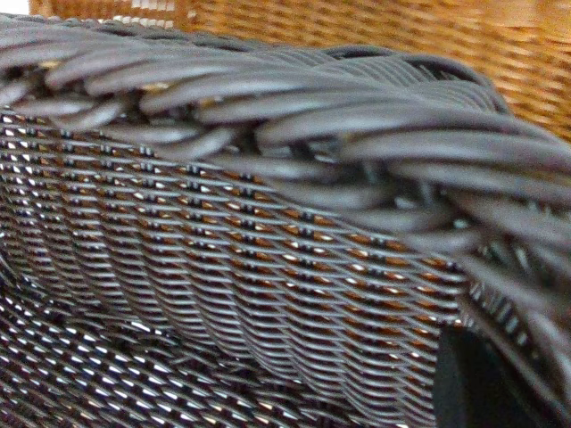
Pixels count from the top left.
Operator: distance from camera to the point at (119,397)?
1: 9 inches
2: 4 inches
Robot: 1
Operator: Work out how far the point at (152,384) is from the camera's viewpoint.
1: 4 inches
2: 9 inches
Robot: 2
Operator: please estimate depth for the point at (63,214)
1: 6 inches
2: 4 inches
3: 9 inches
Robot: 3
